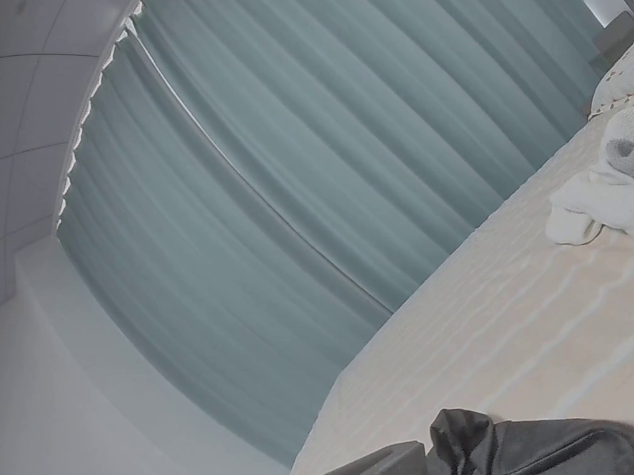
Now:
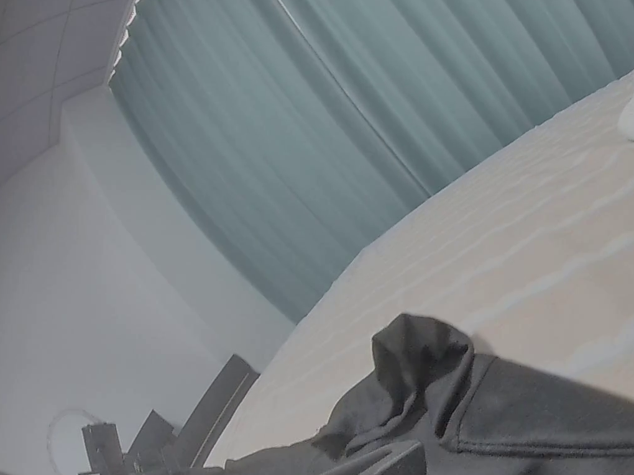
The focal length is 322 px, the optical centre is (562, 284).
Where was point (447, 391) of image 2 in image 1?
[486, 450]
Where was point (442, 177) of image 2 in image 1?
[400, 292]
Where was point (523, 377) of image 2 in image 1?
[534, 422]
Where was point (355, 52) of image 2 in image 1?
[296, 189]
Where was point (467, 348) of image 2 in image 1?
[489, 422]
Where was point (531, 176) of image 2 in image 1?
[489, 283]
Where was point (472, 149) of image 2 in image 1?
[421, 263]
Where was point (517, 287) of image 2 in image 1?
[509, 374]
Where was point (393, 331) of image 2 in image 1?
[441, 420]
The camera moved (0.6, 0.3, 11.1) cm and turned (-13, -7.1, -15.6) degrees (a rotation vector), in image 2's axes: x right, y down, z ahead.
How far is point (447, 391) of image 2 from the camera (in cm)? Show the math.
In image 1: (486, 450)
Lens distortion: too large to triangulate
Depth by eye ≈ 14.8 cm
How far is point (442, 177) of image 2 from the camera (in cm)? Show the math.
In image 1: (400, 292)
Lens distortion: too large to triangulate
Depth by eye ≈ 142.3 cm
